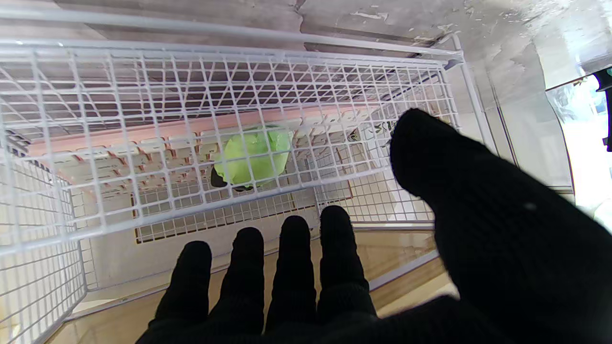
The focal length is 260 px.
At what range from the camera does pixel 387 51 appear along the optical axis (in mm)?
232

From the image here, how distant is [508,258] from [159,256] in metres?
0.37

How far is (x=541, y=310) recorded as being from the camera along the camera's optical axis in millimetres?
43

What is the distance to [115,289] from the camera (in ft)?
1.01

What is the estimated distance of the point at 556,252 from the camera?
0.143ft

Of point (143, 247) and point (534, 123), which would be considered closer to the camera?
point (143, 247)

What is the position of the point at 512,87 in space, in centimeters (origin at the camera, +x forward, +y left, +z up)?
(43.3, -36.4, 14.7)

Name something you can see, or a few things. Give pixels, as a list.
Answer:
- mouse [251, 158]

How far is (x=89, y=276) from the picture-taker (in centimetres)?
30.6

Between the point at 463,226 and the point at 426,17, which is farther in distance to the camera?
the point at 426,17

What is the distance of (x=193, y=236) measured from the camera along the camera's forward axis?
0.35m

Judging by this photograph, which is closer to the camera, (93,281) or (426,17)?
(426,17)

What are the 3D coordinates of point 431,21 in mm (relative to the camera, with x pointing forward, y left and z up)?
(188, -99, 112)

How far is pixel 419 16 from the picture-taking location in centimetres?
17.9

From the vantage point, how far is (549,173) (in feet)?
2.19

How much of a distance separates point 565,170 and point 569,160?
2.9 centimetres

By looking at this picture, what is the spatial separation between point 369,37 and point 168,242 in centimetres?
33.0

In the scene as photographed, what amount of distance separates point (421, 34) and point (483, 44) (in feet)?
0.30
